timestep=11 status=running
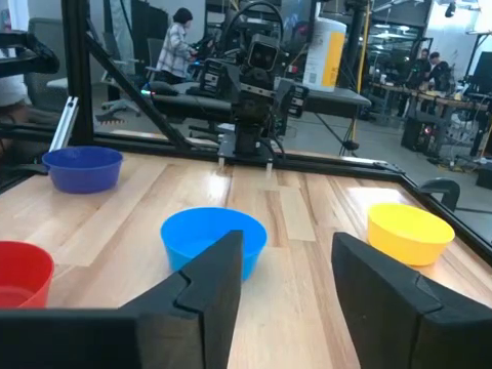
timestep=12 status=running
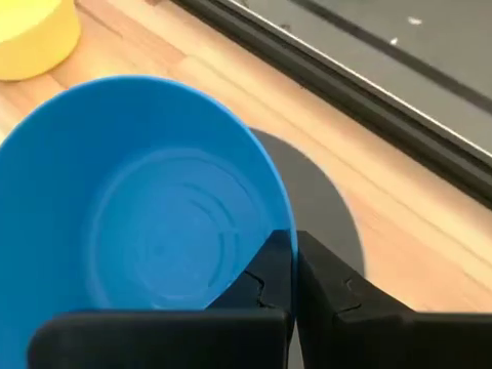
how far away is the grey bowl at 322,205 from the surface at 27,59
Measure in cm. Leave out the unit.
25.8
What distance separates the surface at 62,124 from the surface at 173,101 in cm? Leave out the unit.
4.2
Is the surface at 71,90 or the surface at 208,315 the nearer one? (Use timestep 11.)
surface at 208,315
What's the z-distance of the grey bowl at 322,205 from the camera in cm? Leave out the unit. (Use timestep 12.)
22.1
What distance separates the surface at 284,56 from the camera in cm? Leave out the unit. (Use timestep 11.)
57.8
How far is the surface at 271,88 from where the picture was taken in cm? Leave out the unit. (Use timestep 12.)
27.2
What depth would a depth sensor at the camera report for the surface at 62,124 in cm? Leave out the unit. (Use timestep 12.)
12.3
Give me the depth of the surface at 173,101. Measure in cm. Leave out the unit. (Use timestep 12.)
11.8
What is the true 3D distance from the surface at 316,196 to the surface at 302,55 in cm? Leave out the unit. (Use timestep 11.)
63.3
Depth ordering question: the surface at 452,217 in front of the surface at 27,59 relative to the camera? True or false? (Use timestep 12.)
True.
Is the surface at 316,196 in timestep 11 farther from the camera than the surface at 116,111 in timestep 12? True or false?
True.
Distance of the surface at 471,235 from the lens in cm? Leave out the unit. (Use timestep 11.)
51.2
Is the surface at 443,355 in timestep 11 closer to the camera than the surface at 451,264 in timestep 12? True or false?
True.
